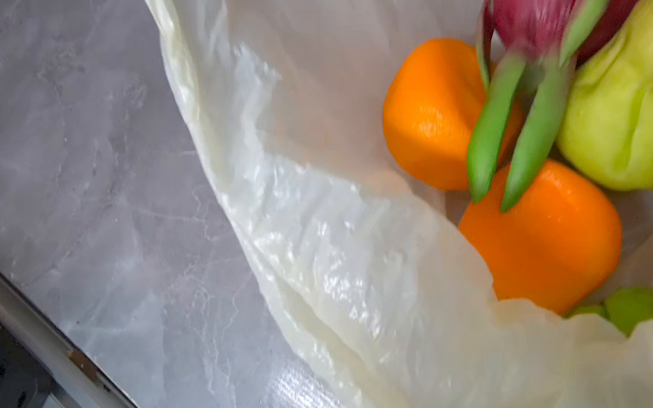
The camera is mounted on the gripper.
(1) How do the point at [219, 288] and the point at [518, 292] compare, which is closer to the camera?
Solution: The point at [518, 292].
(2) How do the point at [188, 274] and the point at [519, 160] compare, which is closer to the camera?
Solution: The point at [519, 160].
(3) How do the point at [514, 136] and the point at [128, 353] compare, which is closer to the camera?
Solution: The point at [514, 136].
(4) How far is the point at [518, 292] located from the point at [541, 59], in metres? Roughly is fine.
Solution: 0.10 m.
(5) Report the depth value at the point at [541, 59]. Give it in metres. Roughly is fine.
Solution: 0.17 m.
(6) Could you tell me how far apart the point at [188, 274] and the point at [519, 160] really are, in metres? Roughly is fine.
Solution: 0.24 m.
